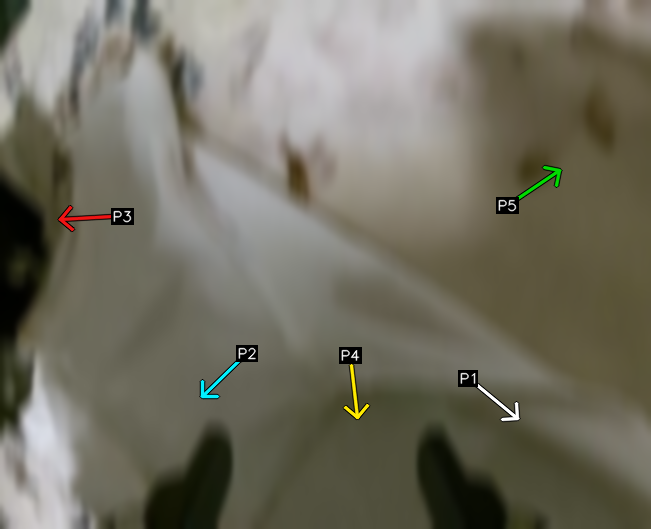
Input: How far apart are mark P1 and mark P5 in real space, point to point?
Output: About 10.5 cm, straight-line.
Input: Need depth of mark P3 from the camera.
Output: Approximately 38.3 cm.
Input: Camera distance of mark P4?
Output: I'd say 19.5 cm.
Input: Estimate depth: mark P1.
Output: Close to 14.5 cm.
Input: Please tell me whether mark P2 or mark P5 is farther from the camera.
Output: Probably mark P2.
